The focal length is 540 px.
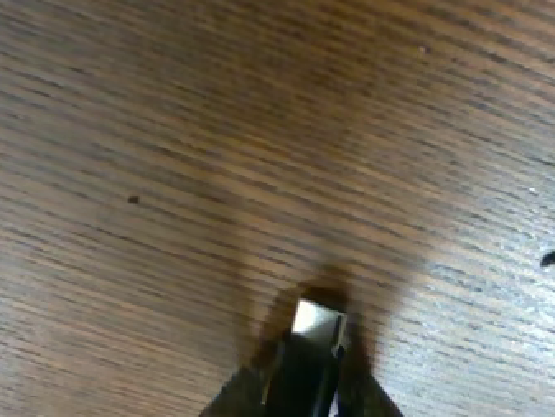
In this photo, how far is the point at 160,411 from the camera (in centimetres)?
10.7

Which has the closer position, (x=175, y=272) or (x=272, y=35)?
(x=272, y=35)

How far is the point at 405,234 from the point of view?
0.077 meters

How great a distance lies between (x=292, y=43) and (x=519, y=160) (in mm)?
33

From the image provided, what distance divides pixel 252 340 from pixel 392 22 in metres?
0.057

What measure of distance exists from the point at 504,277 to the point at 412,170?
0.077ft

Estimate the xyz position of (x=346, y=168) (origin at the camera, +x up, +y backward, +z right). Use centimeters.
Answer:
(0.5, -7.3, 1.0)

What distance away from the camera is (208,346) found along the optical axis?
9.5cm

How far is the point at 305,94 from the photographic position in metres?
0.068

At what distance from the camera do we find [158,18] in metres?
0.066

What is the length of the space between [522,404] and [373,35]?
0.071m

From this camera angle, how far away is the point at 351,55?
0.065m

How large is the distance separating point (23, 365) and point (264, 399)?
0.048 meters

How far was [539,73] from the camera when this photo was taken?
0.063m

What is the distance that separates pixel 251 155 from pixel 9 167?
0.119ft

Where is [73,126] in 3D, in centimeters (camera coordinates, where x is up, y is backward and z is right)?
(1.1, -7.5, -2.8)

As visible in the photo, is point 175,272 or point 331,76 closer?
point 331,76

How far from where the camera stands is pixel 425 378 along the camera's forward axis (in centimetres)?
9.3

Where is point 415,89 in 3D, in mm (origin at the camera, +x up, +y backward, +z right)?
(15, -66, 17)

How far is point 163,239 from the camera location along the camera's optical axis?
3.29 inches

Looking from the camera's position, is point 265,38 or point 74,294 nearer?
point 265,38
